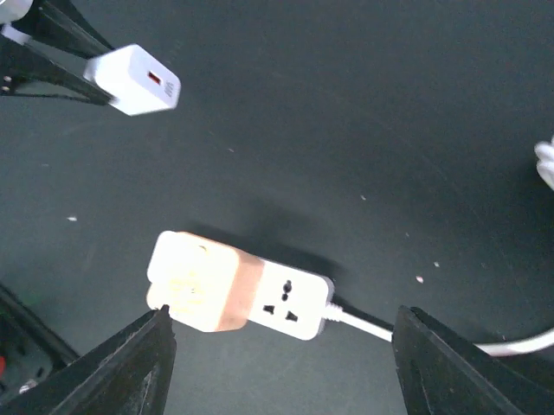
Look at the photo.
Q: An arm moving in from the image's right side grabs the first object it reaches horizontally. Which is it, the strip or the held plug?
A: The strip
Q: Which side should I shove the held plug from, right or left, so it slides out of the frame across the closer side edge?
A: Right
